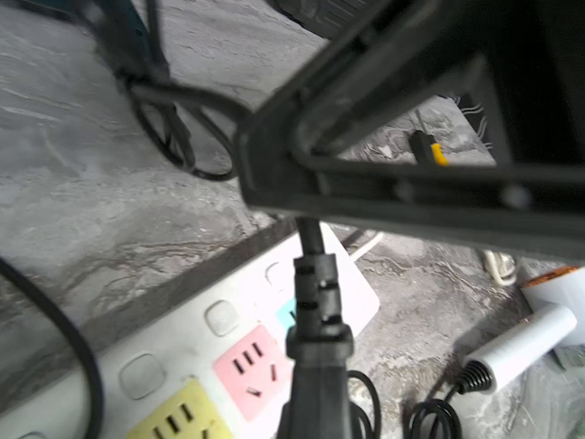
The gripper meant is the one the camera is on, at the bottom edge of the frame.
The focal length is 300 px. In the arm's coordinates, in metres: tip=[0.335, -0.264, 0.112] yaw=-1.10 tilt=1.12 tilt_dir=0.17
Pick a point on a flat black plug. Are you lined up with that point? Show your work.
Flat black plug: pixel (318, 396)
Spot straight below the gripper: (248, 423)
Offset right in the image ≈ -0.013 m (measured in the arm's xy plane; from this camera angle, the point appears right of the landing spot)
Offset up in the image ≈ 0.002 m
Image right, in the arm's axes = (cos(yaw), sin(yaw)) = (cos(-1.10), sin(-1.10)) = (0.454, -0.891)
Image up, in the arm's axes = (-sin(yaw), cos(yaw)) = (0.891, 0.454)
Move = offset right × image right + offset up × image up = -0.013 × (0.454, -0.891) + 0.002 × (0.891, 0.454) = (-0.004, 0.012) m
Goal = tip + move = (0.335, -0.264) + (-0.004, 0.012) = (0.331, -0.252) m
Length of the move = √((-0.004)² + 0.012²) = 0.013 m
Lined up (within 0.02 m)? 0.013 < 0.02, so yes
